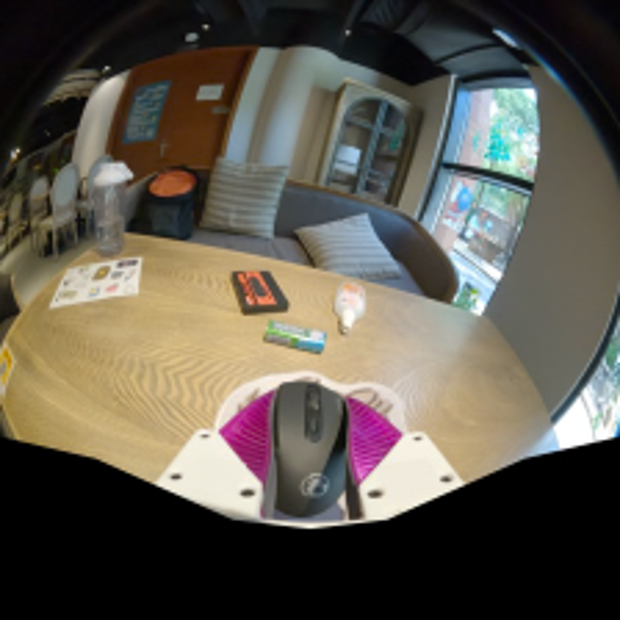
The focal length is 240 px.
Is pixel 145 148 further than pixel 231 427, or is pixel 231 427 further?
pixel 145 148

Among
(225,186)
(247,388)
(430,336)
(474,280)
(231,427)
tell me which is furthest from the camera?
(474,280)

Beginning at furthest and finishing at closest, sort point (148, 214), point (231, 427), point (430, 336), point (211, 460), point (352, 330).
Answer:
point (148, 214) → point (430, 336) → point (352, 330) → point (231, 427) → point (211, 460)

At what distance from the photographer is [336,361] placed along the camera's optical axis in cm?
34.5

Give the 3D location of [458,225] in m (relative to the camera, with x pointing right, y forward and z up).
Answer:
(1.156, 1.558, 0.654)

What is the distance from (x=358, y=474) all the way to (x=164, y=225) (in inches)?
50.76

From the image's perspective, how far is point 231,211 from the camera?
118.9 centimetres

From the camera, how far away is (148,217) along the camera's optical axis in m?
0.981

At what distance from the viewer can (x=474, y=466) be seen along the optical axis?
215 mm

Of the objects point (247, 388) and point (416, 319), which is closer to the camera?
point (247, 388)

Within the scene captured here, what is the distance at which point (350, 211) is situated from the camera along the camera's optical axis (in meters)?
1.349

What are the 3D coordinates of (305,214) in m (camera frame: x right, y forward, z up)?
(-0.026, 1.323, 0.544)

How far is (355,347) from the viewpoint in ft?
1.252

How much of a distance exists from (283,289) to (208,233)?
94.3 centimetres

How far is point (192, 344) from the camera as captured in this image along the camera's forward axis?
0.979 feet

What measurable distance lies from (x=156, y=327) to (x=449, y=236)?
6.629 feet

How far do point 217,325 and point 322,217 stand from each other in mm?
1166

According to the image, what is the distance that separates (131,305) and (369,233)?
48.36 inches

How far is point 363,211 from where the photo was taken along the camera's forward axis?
1.355 metres

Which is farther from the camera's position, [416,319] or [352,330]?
[416,319]

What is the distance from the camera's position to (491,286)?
1220 millimetres

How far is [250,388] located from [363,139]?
2419mm

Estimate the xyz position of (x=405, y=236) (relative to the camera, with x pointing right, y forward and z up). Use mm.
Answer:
(597, 1394, 455)
